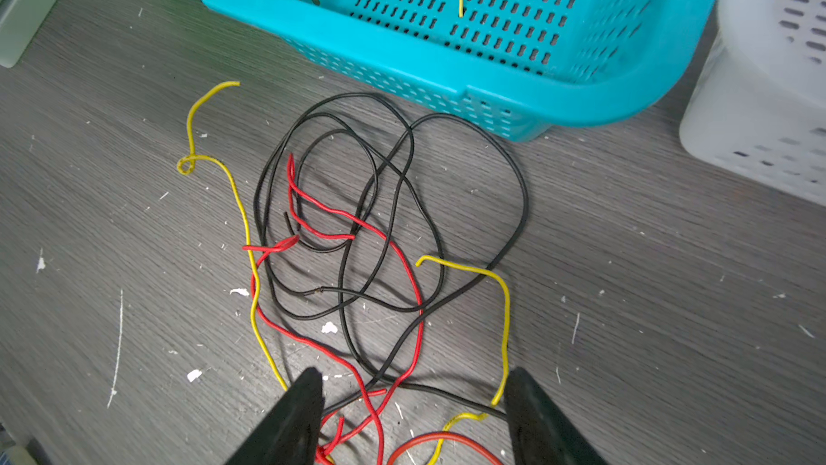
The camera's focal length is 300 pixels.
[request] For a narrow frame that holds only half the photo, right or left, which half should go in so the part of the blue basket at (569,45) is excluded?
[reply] left
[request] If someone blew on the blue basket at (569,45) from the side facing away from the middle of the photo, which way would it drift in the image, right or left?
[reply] left
